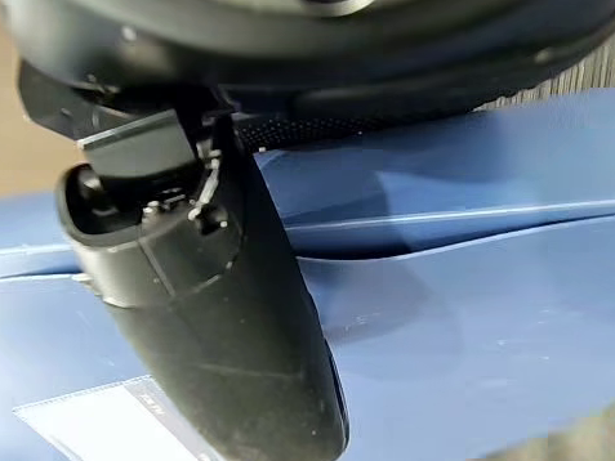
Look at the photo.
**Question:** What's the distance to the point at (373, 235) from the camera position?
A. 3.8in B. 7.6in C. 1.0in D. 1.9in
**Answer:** A

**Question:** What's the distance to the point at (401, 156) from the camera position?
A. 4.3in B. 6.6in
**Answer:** A

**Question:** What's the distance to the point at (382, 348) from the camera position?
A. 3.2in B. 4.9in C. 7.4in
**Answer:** B

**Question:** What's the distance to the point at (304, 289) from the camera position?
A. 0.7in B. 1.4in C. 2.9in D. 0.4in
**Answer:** C

